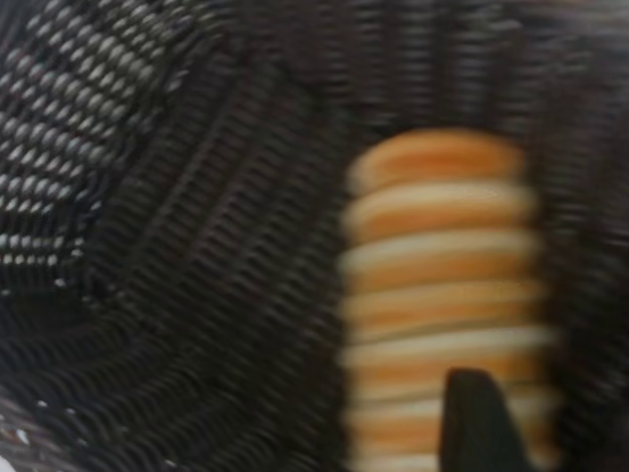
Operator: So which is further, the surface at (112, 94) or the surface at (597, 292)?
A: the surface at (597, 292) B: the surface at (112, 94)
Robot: B
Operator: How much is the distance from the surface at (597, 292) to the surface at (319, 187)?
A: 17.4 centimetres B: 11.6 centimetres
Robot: B
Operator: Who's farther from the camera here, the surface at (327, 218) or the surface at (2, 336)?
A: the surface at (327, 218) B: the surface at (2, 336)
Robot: A
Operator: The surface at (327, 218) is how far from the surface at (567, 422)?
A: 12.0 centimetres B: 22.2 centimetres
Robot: A
